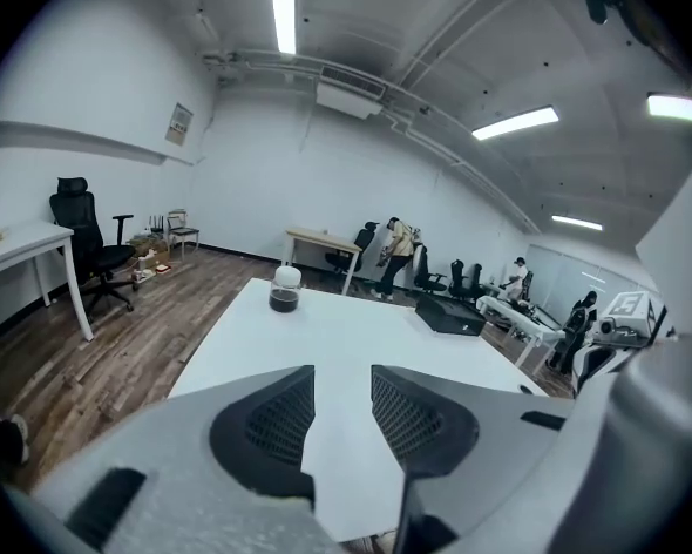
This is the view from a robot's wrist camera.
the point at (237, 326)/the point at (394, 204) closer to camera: the point at (237, 326)
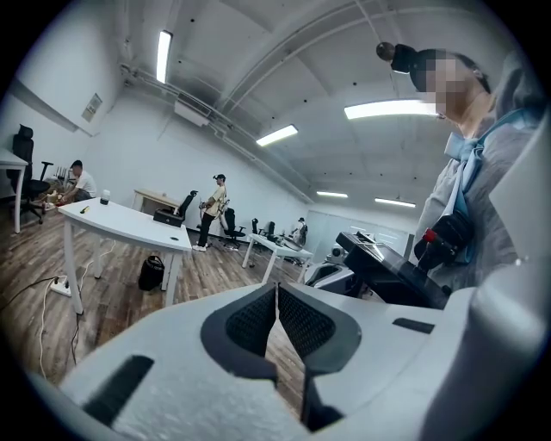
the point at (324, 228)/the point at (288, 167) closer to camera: the point at (288, 167)
